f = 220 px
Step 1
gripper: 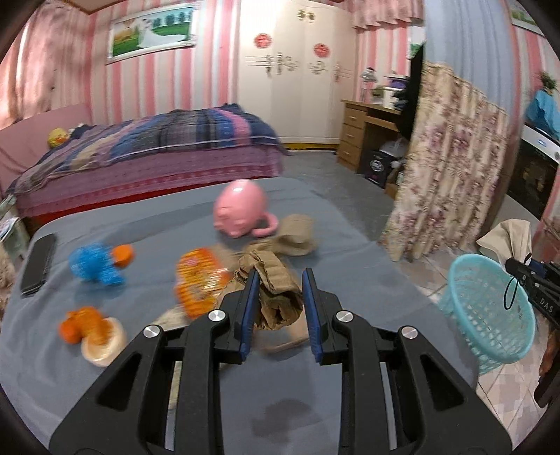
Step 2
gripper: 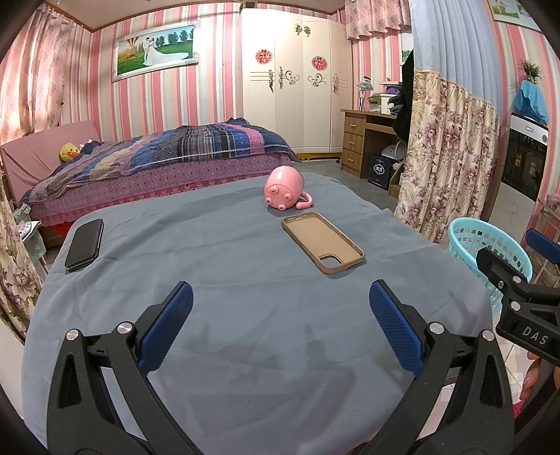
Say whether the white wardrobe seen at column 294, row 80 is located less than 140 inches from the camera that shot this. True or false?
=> true
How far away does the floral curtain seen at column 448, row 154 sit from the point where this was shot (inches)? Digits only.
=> 30.8
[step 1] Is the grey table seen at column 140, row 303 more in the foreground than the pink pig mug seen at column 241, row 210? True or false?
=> true
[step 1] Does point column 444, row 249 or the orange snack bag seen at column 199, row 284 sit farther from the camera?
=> point column 444, row 249
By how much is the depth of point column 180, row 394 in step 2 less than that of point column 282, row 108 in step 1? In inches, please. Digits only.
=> 88.4
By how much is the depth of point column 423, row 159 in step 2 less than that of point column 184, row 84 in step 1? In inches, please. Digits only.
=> 59.5
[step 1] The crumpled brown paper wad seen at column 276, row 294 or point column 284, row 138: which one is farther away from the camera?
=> point column 284, row 138
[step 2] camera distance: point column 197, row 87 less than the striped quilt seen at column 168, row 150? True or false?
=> false
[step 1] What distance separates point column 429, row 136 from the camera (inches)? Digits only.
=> 25.0
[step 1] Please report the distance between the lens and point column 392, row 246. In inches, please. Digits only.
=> 37.2
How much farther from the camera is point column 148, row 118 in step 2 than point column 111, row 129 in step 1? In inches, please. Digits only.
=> 27.9
